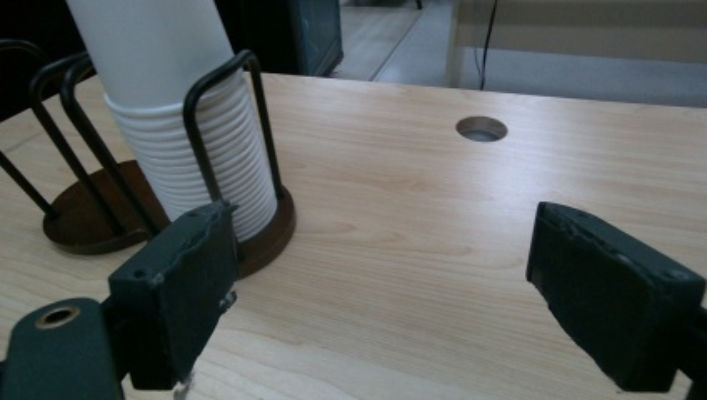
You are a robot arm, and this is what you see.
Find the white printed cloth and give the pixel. I don't see any white printed cloth in this image.
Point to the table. 481,129
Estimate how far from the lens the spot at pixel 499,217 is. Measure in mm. Roughly 270 mm.
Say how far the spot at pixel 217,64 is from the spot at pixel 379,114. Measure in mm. Roughly 234 mm.
